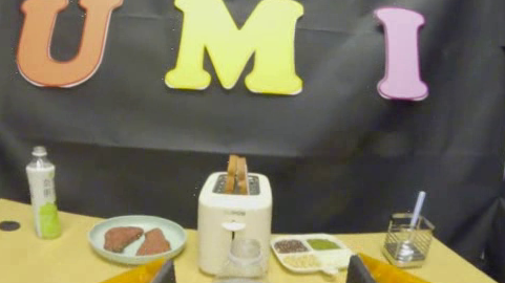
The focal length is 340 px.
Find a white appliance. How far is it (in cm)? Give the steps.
Location: (229, 210)
Edge pixels: (197, 223), (271, 223)
Apparent span = 271 - 197 = 74 px
Real span ≈ 11.7 cm
Depth = focal length · real span / apparent span = 340 · 11.7 / 74 = 53.8 cm
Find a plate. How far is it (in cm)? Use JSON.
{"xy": [135, 220], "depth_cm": 68.7}
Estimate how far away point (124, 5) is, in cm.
78.1
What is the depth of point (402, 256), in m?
0.562
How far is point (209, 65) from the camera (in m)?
0.813
